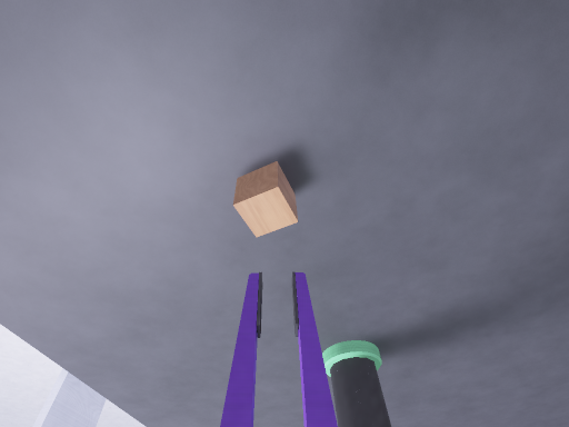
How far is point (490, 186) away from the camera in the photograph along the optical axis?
11.08 inches

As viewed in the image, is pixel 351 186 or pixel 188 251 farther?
pixel 188 251

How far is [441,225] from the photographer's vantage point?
0.310 m

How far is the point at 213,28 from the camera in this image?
0.194m

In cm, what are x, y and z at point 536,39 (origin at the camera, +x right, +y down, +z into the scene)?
(17.0, -11.8, 20.5)

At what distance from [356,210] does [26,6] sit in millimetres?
279

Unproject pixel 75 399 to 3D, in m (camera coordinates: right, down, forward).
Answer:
(-0.984, 0.874, 1.427)

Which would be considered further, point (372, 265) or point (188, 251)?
point (372, 265)

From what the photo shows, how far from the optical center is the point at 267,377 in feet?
1.697

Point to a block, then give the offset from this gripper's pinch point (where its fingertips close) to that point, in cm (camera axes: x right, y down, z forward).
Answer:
[266,199], offset (-1.1, -4.0, 9.7)

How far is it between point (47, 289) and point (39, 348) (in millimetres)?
150

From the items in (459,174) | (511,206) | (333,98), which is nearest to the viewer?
(333,98)

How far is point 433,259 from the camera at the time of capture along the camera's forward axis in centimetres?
34.3

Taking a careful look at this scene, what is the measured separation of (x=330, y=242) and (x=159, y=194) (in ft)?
0.572

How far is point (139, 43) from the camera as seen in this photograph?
7.79 inches

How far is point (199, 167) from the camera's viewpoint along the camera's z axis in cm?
25.7

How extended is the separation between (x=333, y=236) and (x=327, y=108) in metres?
0.134

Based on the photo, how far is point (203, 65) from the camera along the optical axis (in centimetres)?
20.7
